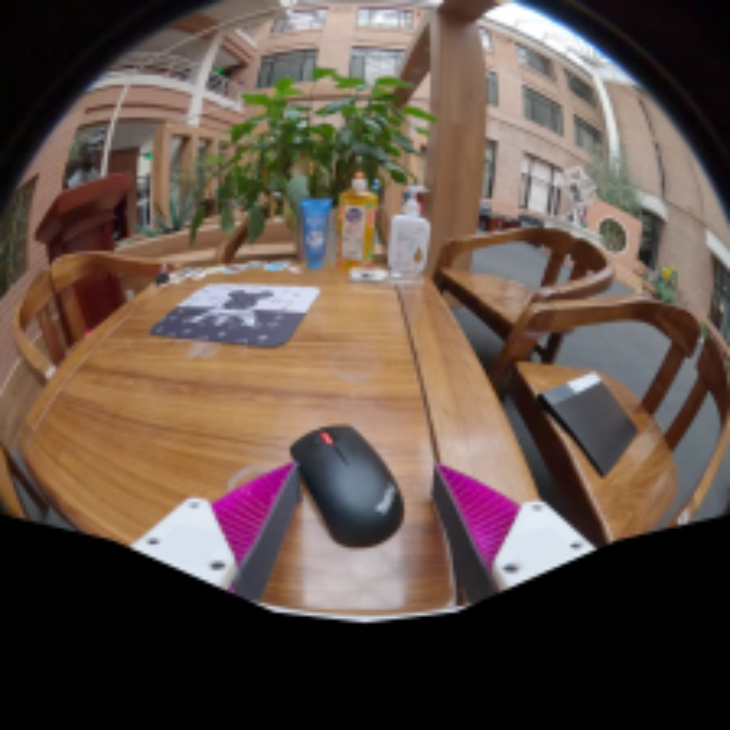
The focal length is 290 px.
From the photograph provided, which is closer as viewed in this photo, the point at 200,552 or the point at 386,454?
the point at 200,552

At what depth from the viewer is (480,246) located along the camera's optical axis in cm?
120.6

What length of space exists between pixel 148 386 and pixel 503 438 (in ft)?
1.264

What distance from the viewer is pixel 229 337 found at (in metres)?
0.352

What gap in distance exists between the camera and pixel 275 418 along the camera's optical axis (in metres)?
0.245

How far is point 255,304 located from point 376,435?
1.038ft

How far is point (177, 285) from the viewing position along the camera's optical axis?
533mm

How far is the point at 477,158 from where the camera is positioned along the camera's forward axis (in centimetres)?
123.3

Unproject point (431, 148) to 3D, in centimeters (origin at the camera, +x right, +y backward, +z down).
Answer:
(40.2, -131.9, -130.9)

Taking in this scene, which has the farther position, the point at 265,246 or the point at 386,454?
the point at 265,246

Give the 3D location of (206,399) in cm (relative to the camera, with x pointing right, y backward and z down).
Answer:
(-16.1, -25.6, 3.5)

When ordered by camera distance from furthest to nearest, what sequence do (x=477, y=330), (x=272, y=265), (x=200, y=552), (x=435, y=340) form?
1. (x=477, y=330)
2. (x=272, y=265)
3. (x=435, y=340)
4. (x=200, y=552)

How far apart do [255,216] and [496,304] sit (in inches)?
36.09

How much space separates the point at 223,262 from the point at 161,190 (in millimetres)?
4980

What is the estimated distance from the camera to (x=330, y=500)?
0.543 ft

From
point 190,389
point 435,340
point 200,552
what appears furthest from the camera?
point 435,340

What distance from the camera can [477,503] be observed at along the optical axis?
110mm

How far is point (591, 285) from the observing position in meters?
0.720

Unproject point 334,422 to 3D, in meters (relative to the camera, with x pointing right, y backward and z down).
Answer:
(-0.028, -0.248, 0.051)

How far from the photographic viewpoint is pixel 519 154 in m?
4.593

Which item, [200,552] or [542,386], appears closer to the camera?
[200,552]

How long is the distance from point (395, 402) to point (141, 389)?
0.955 feet

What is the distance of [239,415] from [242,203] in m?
1.014
